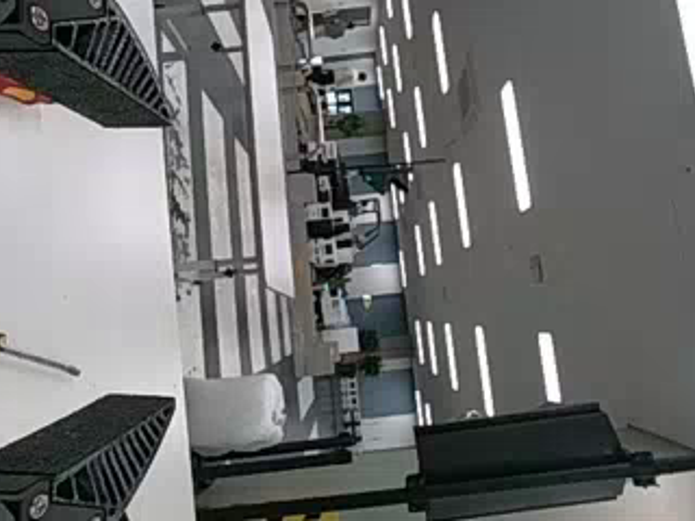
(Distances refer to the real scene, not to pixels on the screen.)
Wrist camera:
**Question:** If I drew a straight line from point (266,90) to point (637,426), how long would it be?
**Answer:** About 9.8 ft.

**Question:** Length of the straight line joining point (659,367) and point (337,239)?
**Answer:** About 25.4 ft.

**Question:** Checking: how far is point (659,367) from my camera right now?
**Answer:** About 8.9 ft.

